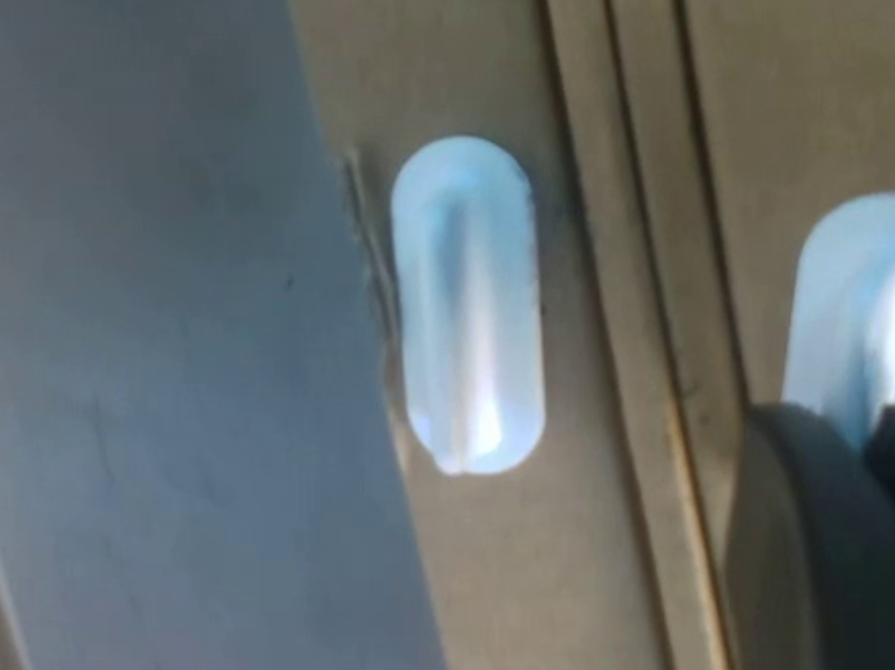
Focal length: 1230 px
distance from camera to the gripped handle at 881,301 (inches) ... 4.7
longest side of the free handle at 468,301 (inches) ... 1.6
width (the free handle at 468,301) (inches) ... 0.6
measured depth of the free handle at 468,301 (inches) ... 5.5
